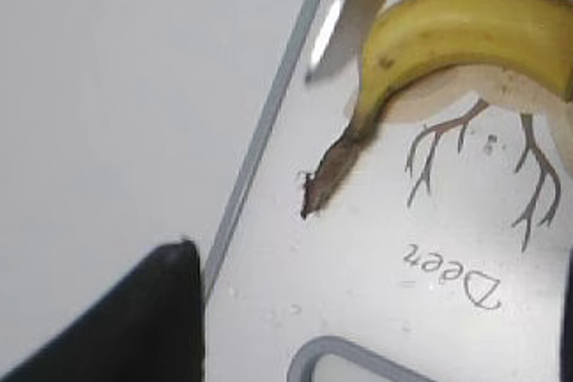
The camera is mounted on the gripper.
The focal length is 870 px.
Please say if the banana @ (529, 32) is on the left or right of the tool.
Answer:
For the banana @ (529, 32), it's right.
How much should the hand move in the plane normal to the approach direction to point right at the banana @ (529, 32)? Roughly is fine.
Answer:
It's 6 centimeters to the right and 4 centimeters down in the gripper's frame.
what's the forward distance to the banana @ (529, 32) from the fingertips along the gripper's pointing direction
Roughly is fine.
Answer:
Approximately 24 centimeters.
